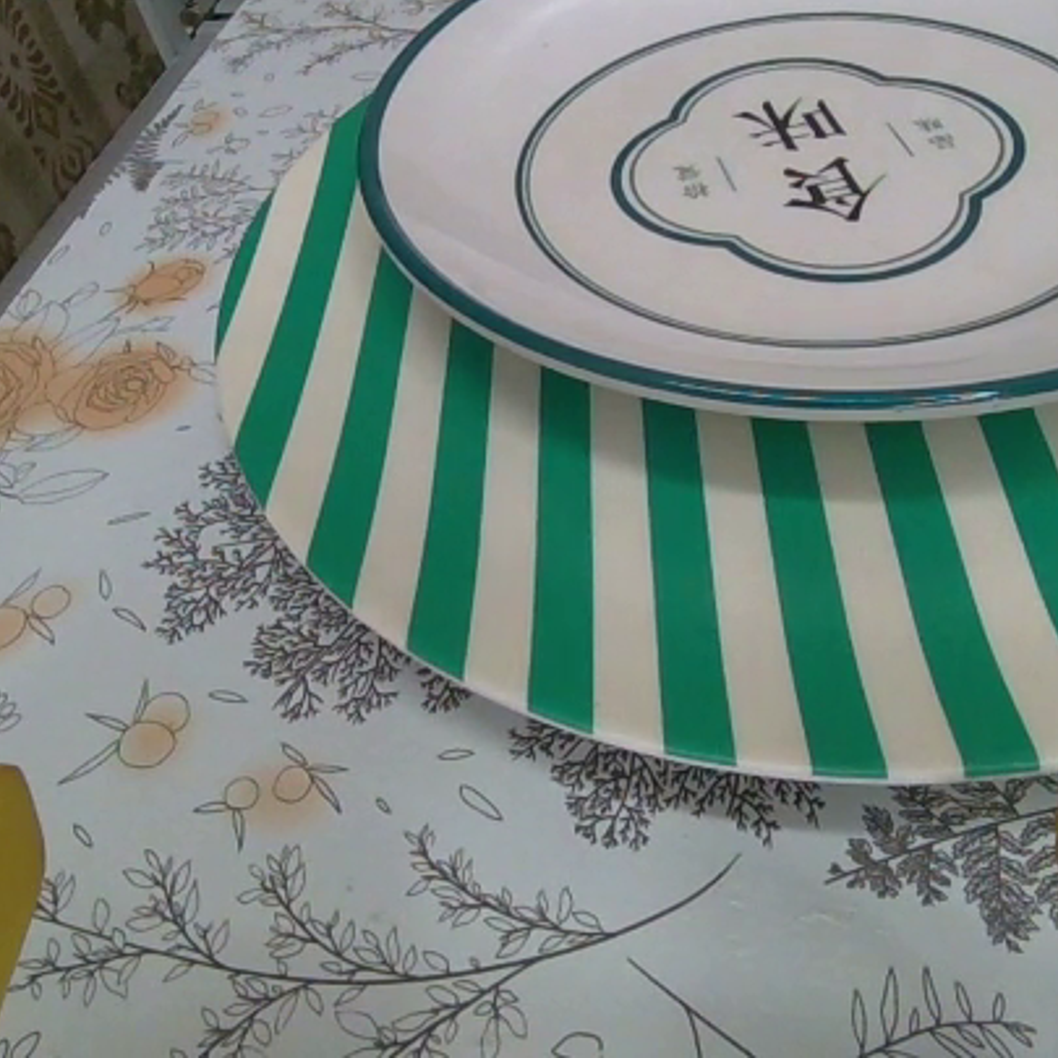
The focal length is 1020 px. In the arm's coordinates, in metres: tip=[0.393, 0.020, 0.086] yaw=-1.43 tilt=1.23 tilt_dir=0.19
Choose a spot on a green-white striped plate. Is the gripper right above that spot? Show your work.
Green-white striped plate: pixel (957, 599)
Going straight down, the gripper lands at: (610, 1016)
Offset right in the picture: about 0.059 m
Offset up in the picture: about 0.048 m
Picture right, in the arm's axes = (cos(yaw), sin(yaw)) = (cos(-1.43), sin(-1.43)) = (0.140, -0.990)
Picture up, in the arm's axes = (-sin(yaw), cos(yaw)) = (0.990, 0.140)
Move = offset right * picture right + offset up * picture up = 0.059 * (0.140, -0.990) + 0.048 * (0.990, 0.140) = (0.056, -0.052) m
Goal = tip + move = (0.393, 0.020) + (0.056, -0.052) = (0.449, -0.032) m
Length of the move = sqrt(0.056^2 + (-0.052)^2) = 0.076 m
Lined up (within 0.02 m)? 0.076 >= 0.02, so no
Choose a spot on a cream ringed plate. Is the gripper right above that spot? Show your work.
Cream ringed plate: pixel (873, 155)
Going straight down, the gripper lands at: (610, 1016)
Offset right in the picture: about 0.073 m
Offset up in the picture: about 0.159 m
Picture right, in the arm's axes = (cos(yaw), sin(yaw)) = (cos(-1.43), sin(-1.43)) = (0.140, -0.990)
Picture up, in the arm's axes = (-sin(yaw), cos(yaw)) = (0.990, 0.140)
Move = offset right * picture right + offset up * picture up = 0.073 * (0.140, -0.990) + 0.159 * (0.990, 0.140) = (0.168, -0.050) m
Goal = tip + move = (0.393, 0.020) + (0.168, -0.050) = (0.561, -0.030) m
Length of the move = sqrt(0.168^2 + (-0.050)^2) = 0.175 m
Lined up (within 0.02 m)? 0.175 >= 0.02, so no
